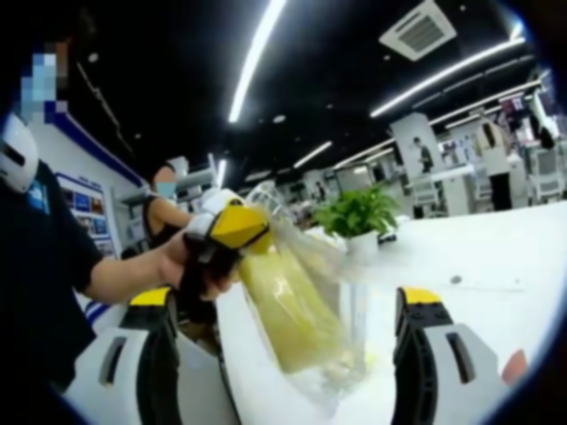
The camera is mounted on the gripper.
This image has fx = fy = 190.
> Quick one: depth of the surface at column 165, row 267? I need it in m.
0.20 metres
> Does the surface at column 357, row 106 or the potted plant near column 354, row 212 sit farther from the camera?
the surface at column 357, row 106
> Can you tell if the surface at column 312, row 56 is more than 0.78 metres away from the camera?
yes
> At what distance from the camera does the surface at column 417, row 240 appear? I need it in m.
0.69 metres
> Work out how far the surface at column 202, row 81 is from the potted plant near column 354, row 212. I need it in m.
2.37 metres
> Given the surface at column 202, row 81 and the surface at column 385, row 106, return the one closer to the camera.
the surface at column 202, row 81
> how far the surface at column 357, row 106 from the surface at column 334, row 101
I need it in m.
0.68 metres
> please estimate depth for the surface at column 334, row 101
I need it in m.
3.13 metres
